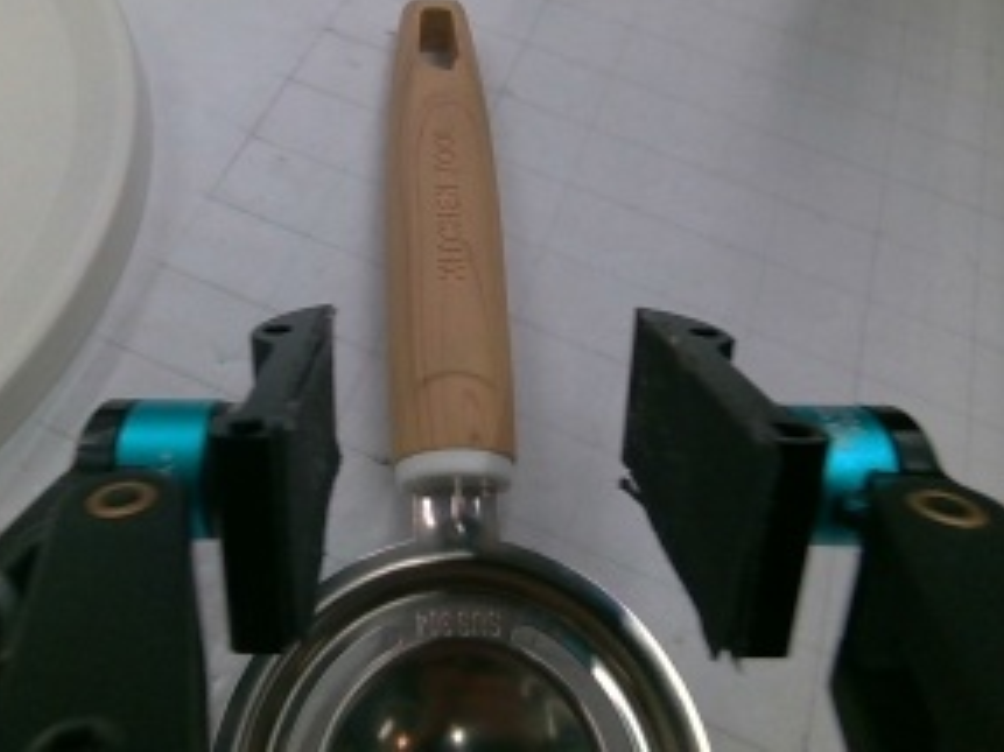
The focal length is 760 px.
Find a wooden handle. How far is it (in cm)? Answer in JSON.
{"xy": [449, 278], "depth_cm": 13.9}
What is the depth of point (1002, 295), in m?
0.173
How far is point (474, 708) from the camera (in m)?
0.115
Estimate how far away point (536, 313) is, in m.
0.160
